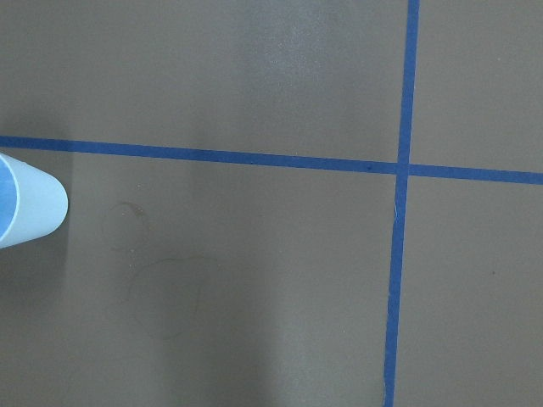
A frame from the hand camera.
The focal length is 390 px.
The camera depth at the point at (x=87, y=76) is 350 mm.
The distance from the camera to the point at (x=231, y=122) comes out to 348 mm.
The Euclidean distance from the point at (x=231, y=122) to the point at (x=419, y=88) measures 170 mm.
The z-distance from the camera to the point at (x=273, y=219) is 344 mm.
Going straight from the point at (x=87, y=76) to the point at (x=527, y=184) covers 402 mm.
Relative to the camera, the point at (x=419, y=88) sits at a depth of 347 mm.
